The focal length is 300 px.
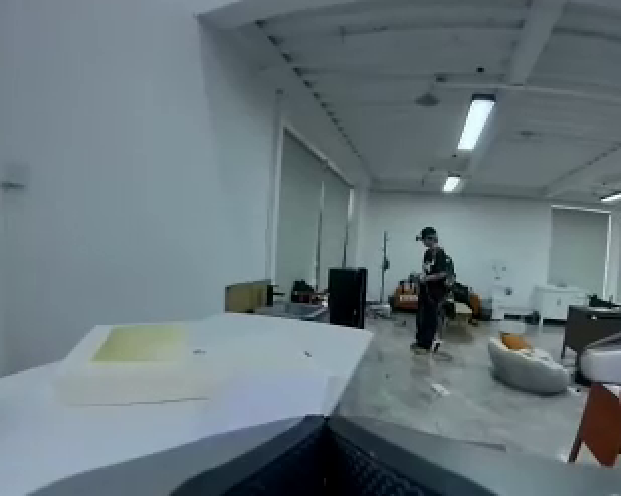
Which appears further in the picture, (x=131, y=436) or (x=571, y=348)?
(x=571, y=348)

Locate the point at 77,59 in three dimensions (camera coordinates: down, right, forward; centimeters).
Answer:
(-78.7, -94.9, 97.1)

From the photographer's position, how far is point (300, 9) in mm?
1517

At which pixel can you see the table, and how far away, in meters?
[53, 416], 0.355 meters

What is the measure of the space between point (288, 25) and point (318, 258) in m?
2.98

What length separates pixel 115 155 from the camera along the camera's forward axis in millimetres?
1224

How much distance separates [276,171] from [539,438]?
3.05 meters

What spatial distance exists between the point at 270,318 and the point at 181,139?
1.15 meters

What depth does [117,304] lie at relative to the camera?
1.27 metres

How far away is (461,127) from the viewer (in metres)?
3.32

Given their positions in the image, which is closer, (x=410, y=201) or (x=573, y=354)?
(x=573, y=354)

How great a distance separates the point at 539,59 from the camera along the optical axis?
1.84 m

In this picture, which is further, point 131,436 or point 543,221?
point 543,221

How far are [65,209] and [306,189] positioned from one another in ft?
9.73

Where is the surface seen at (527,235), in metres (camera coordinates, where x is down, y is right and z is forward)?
(-0.256, 3.741, 4.590)

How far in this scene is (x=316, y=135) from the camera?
359.0cm

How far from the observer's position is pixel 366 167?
524.3 cm

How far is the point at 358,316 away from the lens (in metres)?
3.67
